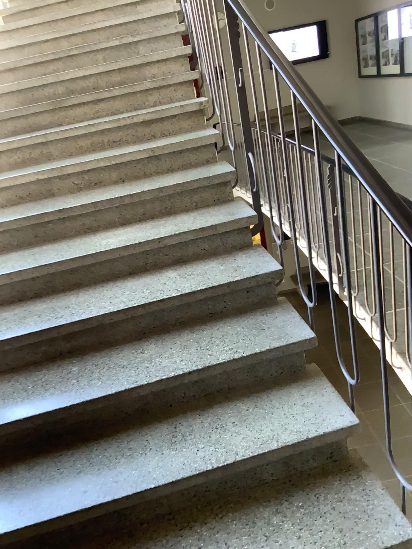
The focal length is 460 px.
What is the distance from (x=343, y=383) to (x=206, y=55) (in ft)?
6.00

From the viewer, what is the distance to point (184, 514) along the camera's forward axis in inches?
56.7

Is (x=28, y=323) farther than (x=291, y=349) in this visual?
Yes

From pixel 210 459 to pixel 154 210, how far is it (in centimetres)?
128

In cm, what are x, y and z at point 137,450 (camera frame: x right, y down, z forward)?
(-22, 60, 152)

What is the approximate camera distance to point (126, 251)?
81.1 inches

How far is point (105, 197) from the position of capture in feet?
7.63

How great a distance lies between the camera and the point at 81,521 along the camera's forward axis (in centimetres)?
142

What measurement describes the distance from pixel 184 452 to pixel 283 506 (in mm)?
341

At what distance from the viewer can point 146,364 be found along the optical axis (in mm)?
1685

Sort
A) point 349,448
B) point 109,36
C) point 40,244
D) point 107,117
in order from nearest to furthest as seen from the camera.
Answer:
point 349,448
point 40,244
point 107,117
point 109,36

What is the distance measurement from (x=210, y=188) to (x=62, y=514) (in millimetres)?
1566

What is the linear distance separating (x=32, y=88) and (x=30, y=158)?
744 millimetres

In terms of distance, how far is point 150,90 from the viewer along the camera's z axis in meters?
2.96

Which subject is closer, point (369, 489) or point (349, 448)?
point (369, 489)

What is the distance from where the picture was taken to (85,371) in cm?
173

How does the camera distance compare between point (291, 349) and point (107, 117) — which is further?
point (107, 117)

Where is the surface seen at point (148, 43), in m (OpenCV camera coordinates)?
(-0.41, -1.62, 3.29)

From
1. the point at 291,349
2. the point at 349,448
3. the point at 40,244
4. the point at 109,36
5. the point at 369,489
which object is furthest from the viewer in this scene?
the point at 109,36

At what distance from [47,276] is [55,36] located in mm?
2449

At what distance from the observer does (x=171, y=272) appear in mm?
2064

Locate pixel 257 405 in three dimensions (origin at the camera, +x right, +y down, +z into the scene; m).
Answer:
(0.18, 0.48, 1.61)

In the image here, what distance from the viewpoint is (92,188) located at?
2506mm
